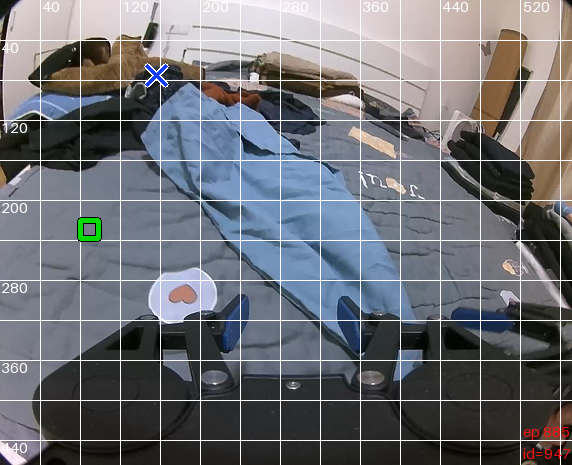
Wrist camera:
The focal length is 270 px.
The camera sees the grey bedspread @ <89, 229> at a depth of 10 inches.
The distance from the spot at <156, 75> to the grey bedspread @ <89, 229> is 17 inches.
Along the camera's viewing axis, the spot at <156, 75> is 18 inches out.
